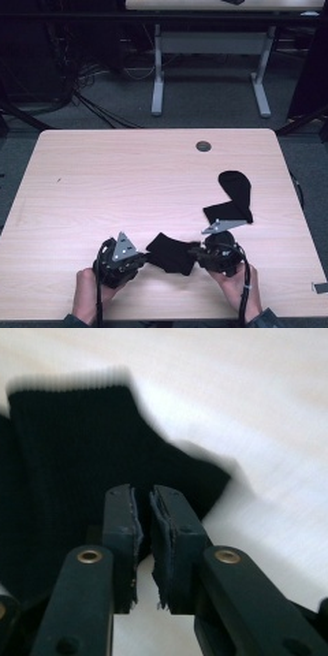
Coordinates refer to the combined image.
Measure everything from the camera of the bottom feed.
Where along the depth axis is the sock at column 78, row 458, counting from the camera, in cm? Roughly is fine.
around 16 cm
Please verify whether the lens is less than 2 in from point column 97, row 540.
no
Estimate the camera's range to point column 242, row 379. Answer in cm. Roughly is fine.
around 18 cm
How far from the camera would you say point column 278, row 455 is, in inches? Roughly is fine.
around 6 in
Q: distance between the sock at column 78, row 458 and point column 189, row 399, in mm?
around 71 mm
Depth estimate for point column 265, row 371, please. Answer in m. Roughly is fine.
around 0.18 m
